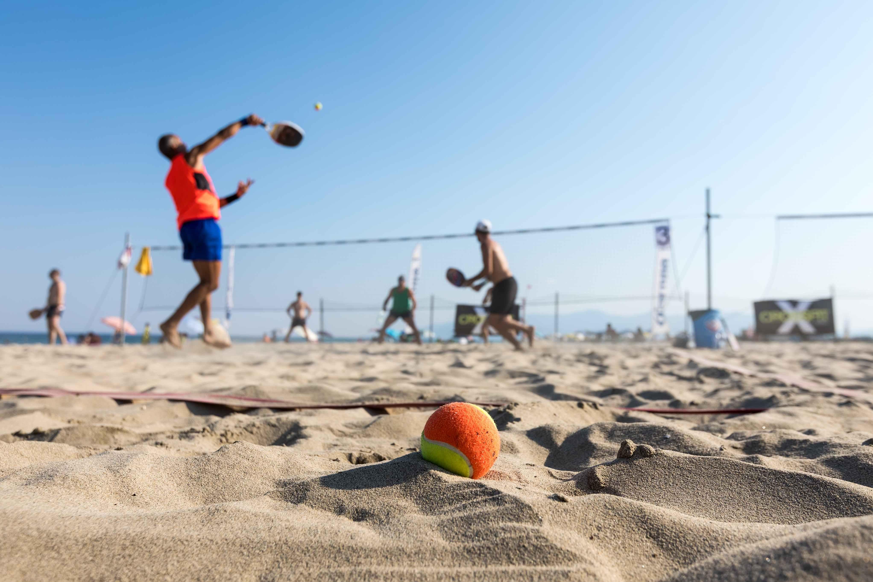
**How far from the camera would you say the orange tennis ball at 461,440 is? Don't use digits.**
Five hundred twenty-nine millimetres.

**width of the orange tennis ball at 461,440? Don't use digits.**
Sixty-seven millimetres.

